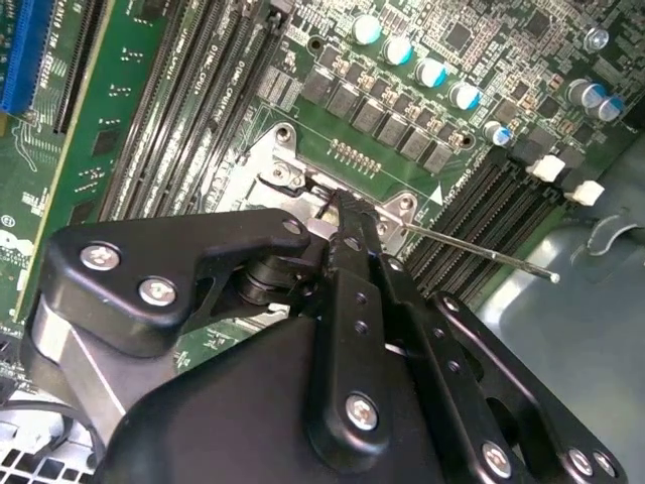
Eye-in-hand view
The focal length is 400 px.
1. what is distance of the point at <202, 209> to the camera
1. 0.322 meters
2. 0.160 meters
2
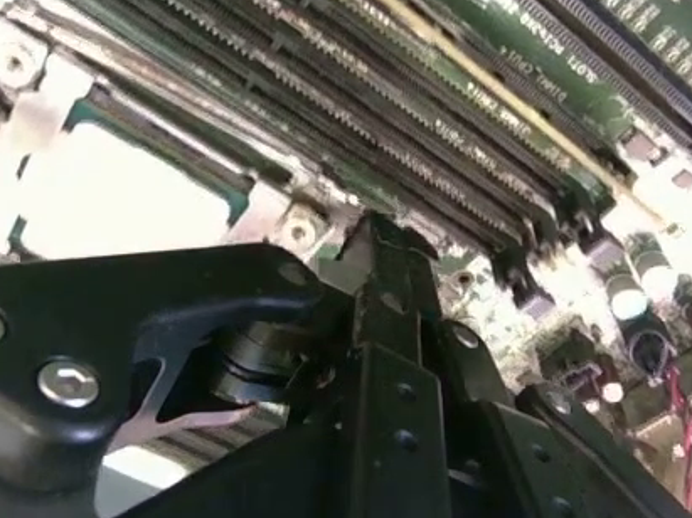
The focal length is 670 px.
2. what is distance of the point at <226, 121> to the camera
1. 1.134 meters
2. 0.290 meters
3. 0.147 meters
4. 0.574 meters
3
